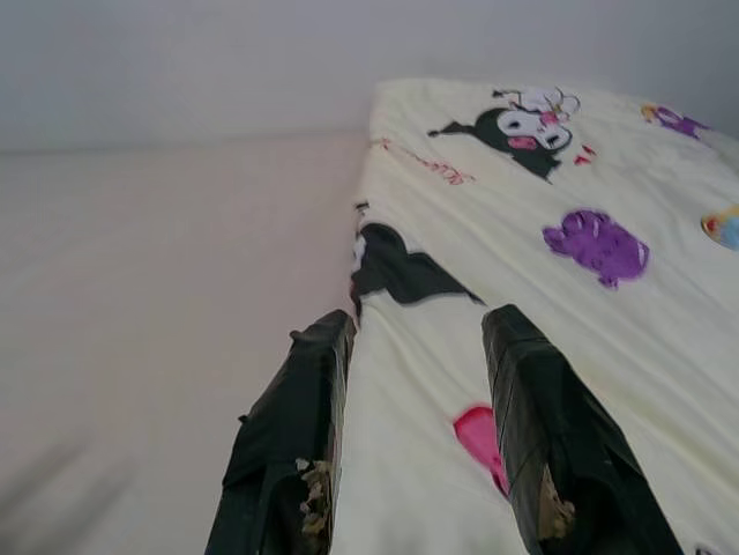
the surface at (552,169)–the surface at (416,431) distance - 447 millimeters
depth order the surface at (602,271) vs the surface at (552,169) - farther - The surface at (552,169)
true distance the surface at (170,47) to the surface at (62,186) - 311 millimeters
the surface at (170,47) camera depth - 837 millimeters
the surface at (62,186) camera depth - 825 millimeters
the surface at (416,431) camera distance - 315 millimeters
